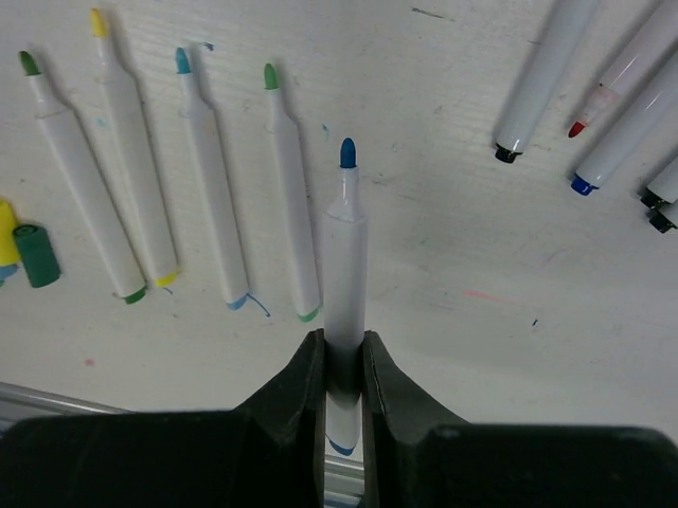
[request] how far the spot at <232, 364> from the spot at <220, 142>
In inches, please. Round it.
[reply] Somewhere around 5 inches.
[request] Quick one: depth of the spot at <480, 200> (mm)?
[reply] The depth is 160 millimeters.
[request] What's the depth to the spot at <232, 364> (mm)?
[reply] Approximately 238 millimeters.
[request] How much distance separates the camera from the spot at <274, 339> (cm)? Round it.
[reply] Its depth is about 22 centimeters.
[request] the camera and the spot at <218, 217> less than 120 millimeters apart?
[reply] No.
